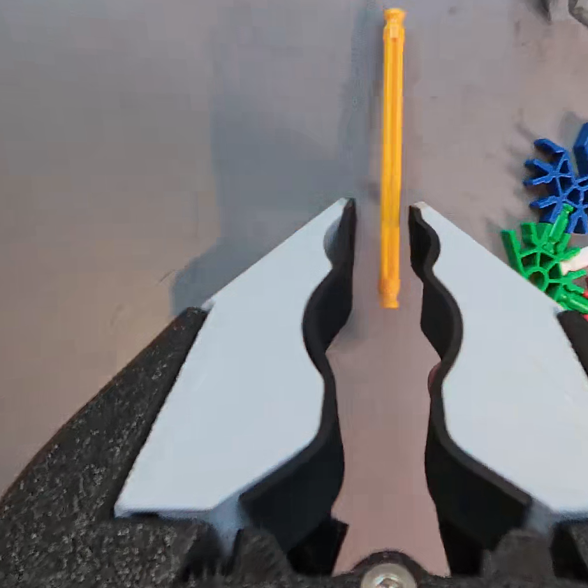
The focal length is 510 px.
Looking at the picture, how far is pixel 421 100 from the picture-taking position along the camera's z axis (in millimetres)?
151

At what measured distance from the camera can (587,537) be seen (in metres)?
0.057

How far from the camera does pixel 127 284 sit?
0.501ft

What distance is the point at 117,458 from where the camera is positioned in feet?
0.250

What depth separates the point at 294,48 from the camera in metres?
0.146

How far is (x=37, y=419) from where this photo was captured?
15.6 centimetres

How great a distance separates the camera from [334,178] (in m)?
0.153

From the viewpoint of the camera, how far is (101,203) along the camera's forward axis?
14.9cm
